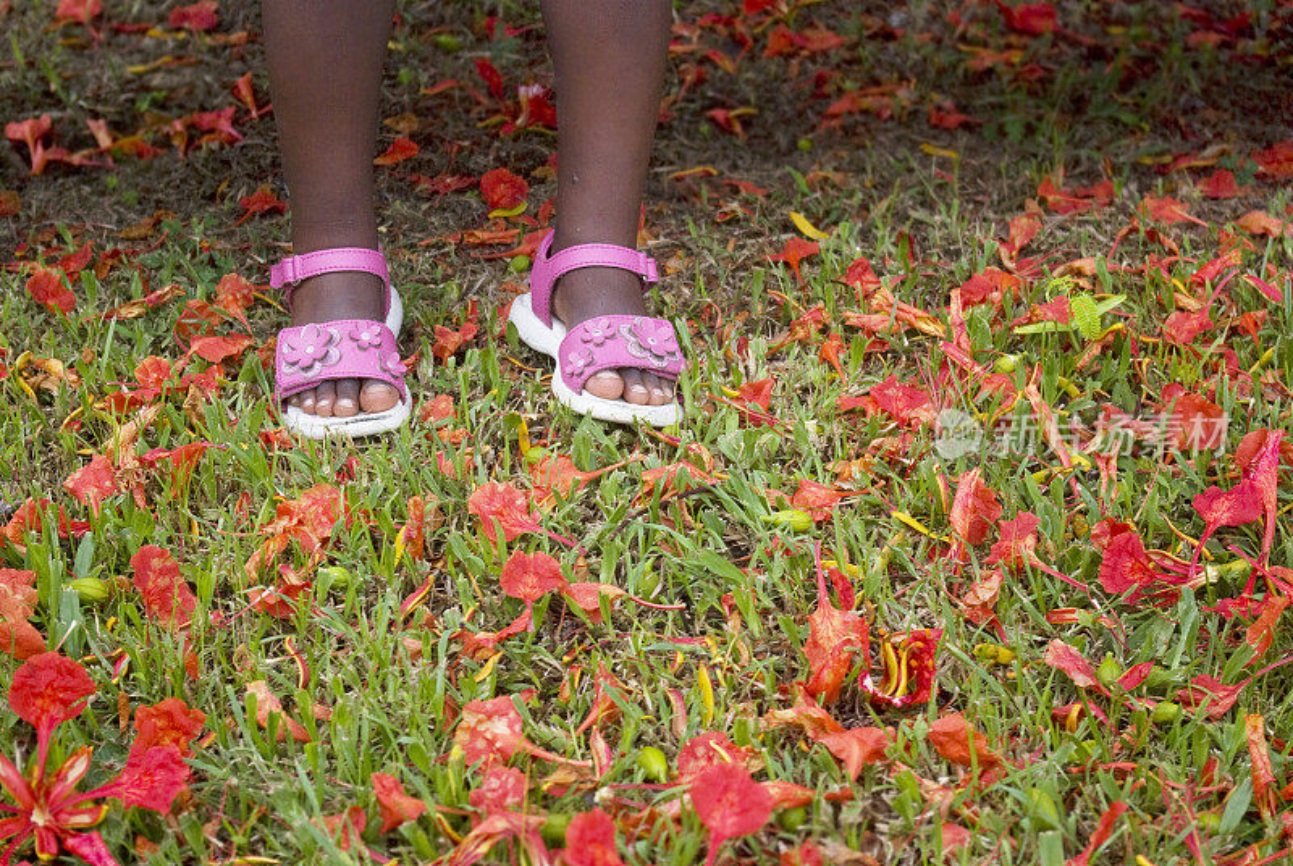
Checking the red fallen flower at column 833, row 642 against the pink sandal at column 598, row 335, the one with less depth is the red fallen flower.
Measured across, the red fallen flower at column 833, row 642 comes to 29 millimetres.
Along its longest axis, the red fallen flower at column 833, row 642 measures 72 millimetres.
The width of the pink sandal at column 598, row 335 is 79 millimetres.
